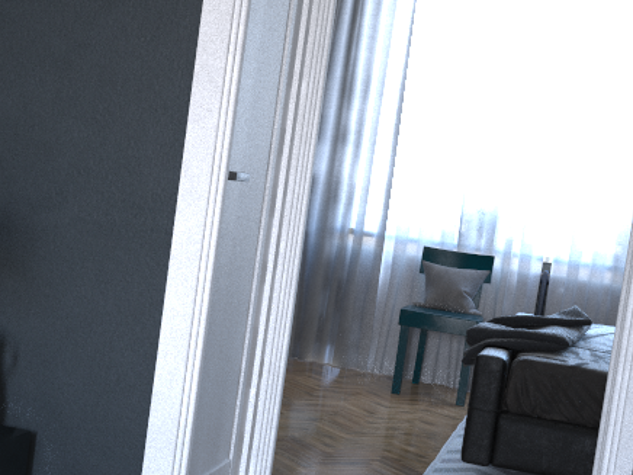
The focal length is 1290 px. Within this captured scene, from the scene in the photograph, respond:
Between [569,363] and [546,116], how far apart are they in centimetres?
285

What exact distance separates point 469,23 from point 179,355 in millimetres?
4823

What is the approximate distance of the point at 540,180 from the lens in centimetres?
747

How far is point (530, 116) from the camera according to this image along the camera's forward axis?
7.47 meters

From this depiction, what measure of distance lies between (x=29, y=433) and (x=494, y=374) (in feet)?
6.78

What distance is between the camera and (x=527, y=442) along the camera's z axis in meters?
4.75

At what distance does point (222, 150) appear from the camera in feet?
10.4

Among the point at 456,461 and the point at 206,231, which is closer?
the point at 206,231

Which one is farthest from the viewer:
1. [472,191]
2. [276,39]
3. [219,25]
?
[472,191]

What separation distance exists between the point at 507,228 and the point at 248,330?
3.81 metres

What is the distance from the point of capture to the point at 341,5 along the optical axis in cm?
777

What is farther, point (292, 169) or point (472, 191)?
point (472, 191)

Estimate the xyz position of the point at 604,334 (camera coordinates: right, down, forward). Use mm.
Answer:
(1185, 405, 5516)

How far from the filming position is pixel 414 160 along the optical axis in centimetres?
761

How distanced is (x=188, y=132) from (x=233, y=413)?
1.10 meters

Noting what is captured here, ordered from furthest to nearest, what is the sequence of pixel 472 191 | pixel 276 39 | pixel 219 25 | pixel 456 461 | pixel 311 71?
pixel 472 191, pixel 456 461, pixel 311 71, pixel 276 39, pixel 219 25

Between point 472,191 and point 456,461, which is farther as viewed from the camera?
point 472,191

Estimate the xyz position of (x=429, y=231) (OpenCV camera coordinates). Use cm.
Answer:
(65, -3, 762)

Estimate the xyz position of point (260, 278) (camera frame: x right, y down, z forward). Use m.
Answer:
(-0.17, 0.13, 3.97)

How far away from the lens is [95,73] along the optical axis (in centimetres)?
325

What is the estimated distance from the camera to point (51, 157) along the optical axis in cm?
328

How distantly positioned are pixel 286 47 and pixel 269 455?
130 cm

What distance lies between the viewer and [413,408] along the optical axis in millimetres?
6706
